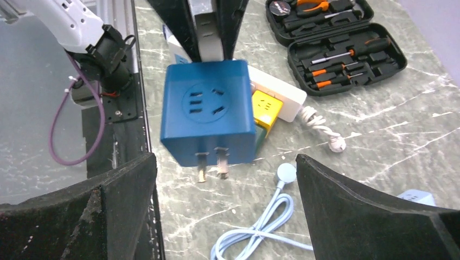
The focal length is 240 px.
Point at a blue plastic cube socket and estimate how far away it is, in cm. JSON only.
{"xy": [208, 123], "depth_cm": 14.4}
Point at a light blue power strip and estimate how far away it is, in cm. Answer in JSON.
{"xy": [417, 196], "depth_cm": 41.4}
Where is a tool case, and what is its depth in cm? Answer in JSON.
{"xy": [323, 39], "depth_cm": 55.5}
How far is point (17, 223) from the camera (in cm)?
5.4
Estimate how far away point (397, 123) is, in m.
0.505
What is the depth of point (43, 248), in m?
0.062
